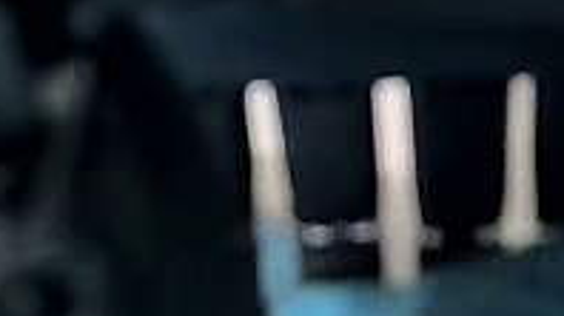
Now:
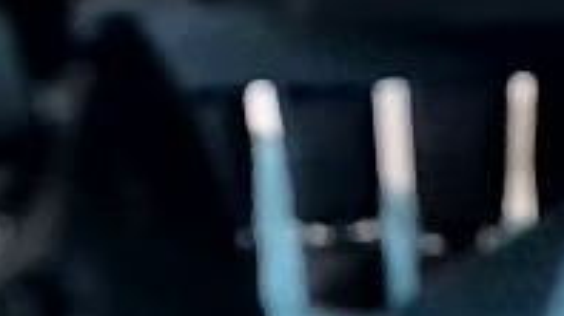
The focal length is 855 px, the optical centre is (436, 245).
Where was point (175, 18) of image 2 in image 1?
on the gripper
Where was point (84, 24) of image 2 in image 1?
on the gripper
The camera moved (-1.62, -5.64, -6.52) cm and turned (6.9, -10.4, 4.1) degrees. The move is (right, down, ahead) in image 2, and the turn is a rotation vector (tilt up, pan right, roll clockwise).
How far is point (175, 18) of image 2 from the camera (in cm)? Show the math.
In image 1: it moves with the camera, so can't triangulate
Depth by eye ≈ 7.2 cm
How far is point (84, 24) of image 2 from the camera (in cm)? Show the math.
In image 1: it moves with the camera, so can't triangulate
Depth by eye ≈ 6.4 cm
